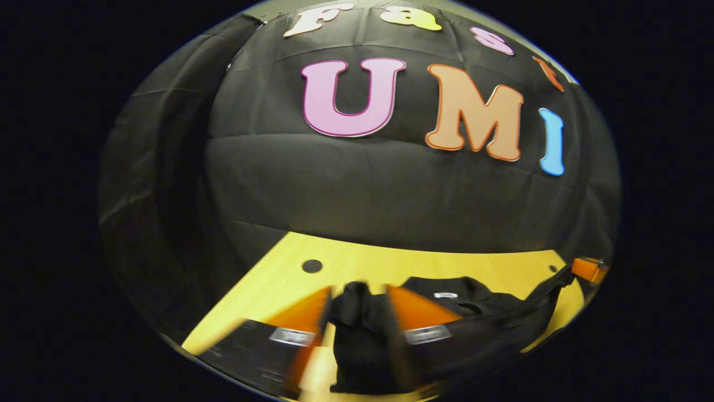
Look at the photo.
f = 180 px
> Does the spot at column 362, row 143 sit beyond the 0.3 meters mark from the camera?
yes
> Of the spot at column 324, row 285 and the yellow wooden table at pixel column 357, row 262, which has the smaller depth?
spot at column 324, row 285
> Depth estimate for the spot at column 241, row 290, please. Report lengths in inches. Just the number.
10.3
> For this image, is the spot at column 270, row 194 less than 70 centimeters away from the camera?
yes
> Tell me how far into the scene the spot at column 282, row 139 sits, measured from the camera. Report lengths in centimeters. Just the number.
44.3
